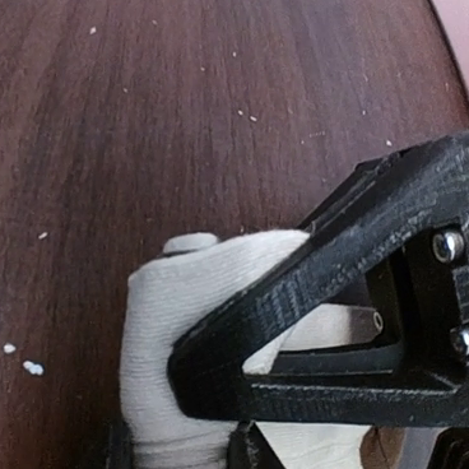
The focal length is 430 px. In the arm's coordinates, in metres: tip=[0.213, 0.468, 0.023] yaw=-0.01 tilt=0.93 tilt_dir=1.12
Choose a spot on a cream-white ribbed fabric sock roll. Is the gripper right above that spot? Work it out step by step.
Cream-white ribbed fabric sock roll: at (180, 451)
Going straight down, the gripper lands at: (180, 437)
Offset right in the picture ≈ -0.004 m
Offset up in the picture ≈ -0.002 m
Picture right, in the arm's axes = (cos(yaw), sin(yaw)) = (cos(-0.01), sin(-0.01)) = (1.000, -0.010)
Picture up, in the arm's axes = (-sin(yaw), cos(yaw)) = (0.010, 1.000)
Move = offset right · picture right + offset up · picture up = -0.004 · (1.000, -0.010) + (-0.002) · (0.010, 1.000) = (-0.004, -0.002) m
Target = tip + move = (0.213, 0.468) + (-0.004, -0.002) = (0.209, 0.466) m
Length of the move = √((-0.004)² + (-0.002)²) = 0.004 m
Lined up (within 0.02 m)? 0.004 < 0.02, so yes
